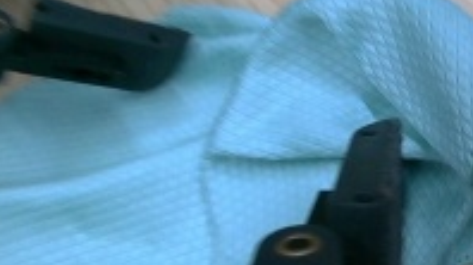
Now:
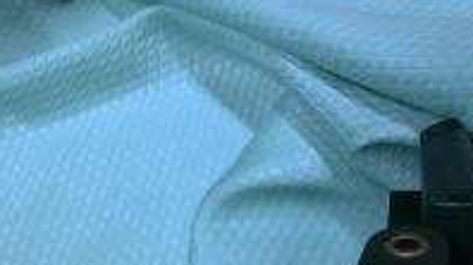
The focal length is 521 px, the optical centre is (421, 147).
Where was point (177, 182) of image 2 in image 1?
out of view
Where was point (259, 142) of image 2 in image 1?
out of view
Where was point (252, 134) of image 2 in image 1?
out of view
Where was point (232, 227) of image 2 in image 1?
out of view
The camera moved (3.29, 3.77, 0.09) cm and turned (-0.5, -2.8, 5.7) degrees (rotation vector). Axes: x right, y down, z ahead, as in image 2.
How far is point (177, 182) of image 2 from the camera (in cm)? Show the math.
Match in image 1: out of view, so can't triangulate
Estimated depth ≈ 12.4 cm
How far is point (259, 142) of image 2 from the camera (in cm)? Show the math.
Match in image 1: out of view, so can't triangulate
Estimated depth ≈ 12.4 cm
